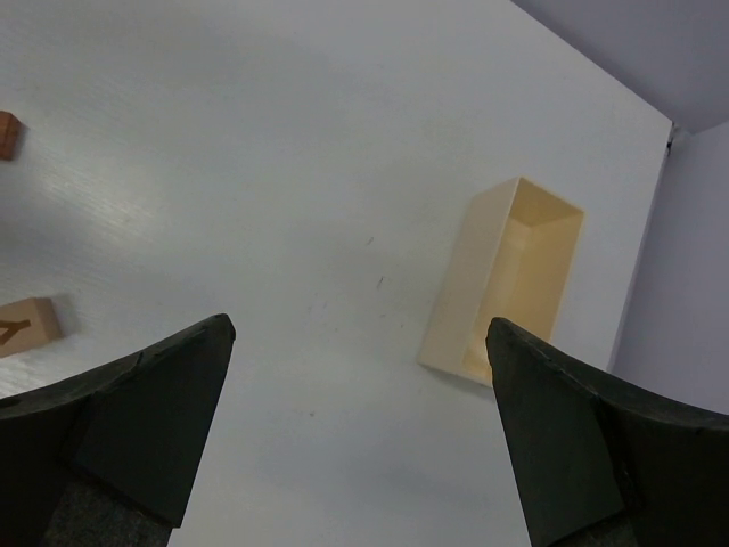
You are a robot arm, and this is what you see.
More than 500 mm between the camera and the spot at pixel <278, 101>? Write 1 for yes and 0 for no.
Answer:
0
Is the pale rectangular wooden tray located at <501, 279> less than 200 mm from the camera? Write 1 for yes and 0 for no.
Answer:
0
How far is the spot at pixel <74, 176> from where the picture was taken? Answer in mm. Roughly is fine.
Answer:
315 mm
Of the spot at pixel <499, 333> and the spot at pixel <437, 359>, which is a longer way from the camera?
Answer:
The spot at pixel <437, 359>
